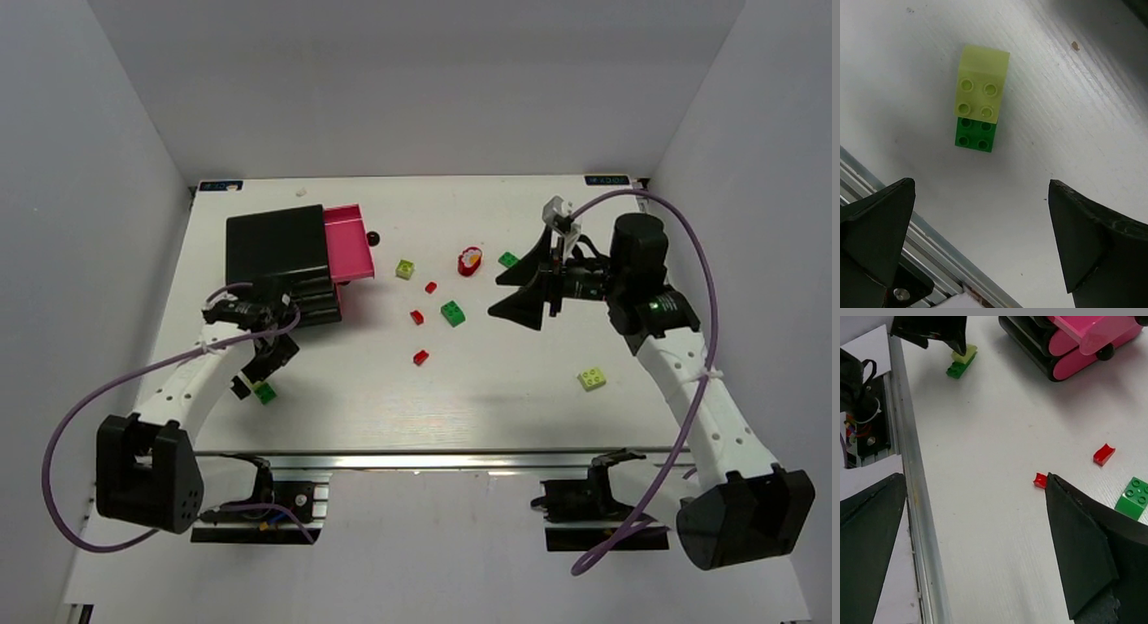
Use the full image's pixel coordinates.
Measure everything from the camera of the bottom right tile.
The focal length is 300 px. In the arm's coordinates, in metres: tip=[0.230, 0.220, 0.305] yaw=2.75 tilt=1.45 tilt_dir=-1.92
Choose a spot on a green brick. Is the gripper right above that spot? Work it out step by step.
Green brick: at (1136, 496)
Spot straight below the gripper: (1045, 572)
Offset right in the image ≈ 0.127 m
Offset up in the image ≈ 0.083 m
Image right, in the arm's axes = (cos(yaw), sin(yaw)) = (cos(2.75), sin(2.75)) = (-0.924, 0.382)
Image up, in the arm's axes = (-sin(yaw), cos(yaw)) = (-0.382, -0.924)
Move = offset right × image right + offset up × image up = 0.127 × (-0.924, 0.382) + 0.083 × (-0.382, -0.924) = (-0.149, -0.028) m
Goal = tip + move = (0.230, 0.220) + (-0.149, -0.028) = (0.081, 0.192) m
Distance to move = √((-0.149)² + (-0.028)²) = 0.152 m
Lined up (within 0.02 m)? 0.152 ≥ 0.02, so no
